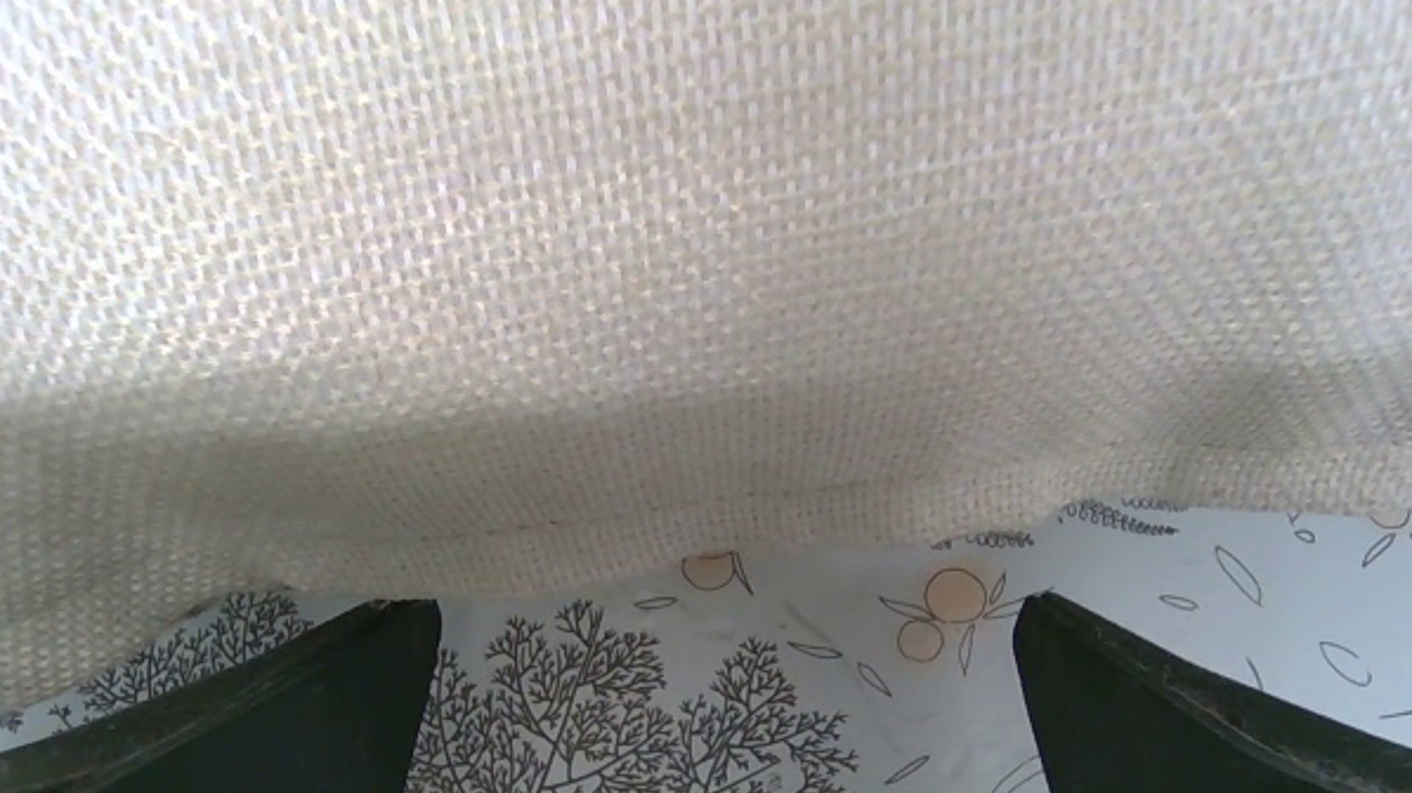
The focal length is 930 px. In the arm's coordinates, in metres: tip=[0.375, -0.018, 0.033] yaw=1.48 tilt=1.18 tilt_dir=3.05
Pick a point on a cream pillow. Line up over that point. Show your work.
Cream pillow: at (730, 241)
Going straight down, the gripper lands at: (723, 613)
Offset right in the picture: about -0.001 m
Offset up in the picture: about 0.017 m
Picture right, in the arm's axes = (cos(yaw), sin(yaw)) = (cos(1.48), sin(1.48)) = (0.091, 0.996)
Picture up, in the arm's axes = (-sin(yaw), cos(yaw)) = (-0.996, 0.091)
Move = offset right * picture right + offset up * picture up = -0.001 * (0.091, 0.996) + 0.017 * (-0.996, 0.091) = (-0.017, 0.001) m
Target = tip + move = (0.375, -0.018) + (-0.017, 0.001) = (0.358, -0.017) m
Distance to move = sqrt((-0.017)^2 + 0.001^2) = 0.017 m
Already lined up (within 0.02 m)? 0.017 < 0.02, so yes
